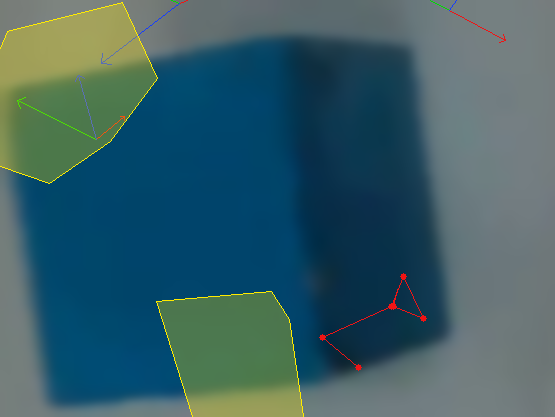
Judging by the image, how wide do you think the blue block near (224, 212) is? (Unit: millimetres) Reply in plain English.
The blue block near (224, 212) measures 69 millimetres across.

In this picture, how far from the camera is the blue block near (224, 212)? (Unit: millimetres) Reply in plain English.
The camera depth at the blue block near (224, 212) is 222 millimetres.

